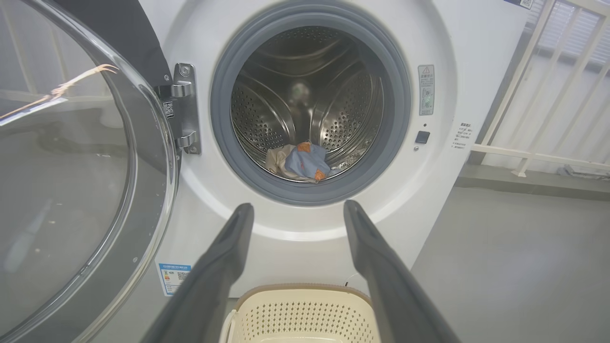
the surface at (125, 171) depth from viewpoint: 242 millimetres.
sensor-to-surface at (232, 143) distance: 385 millimetres.
the surface at (374, 207) vs the surface at (196, 203) closest: The surface at (196, 203).
depth to the surface at (342, 278): 540 millimetres.
